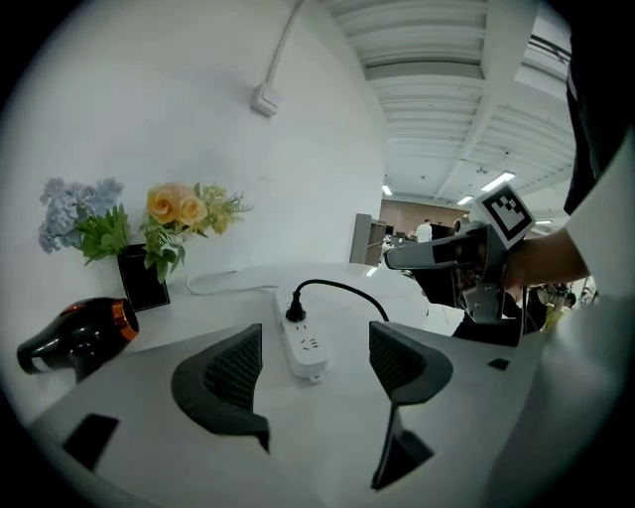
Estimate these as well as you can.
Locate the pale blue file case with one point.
I can't spot any pale blue file case.
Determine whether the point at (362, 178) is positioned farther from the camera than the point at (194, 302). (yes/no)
yes
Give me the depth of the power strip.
18.6 cm
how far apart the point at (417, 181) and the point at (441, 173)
80.9 cm
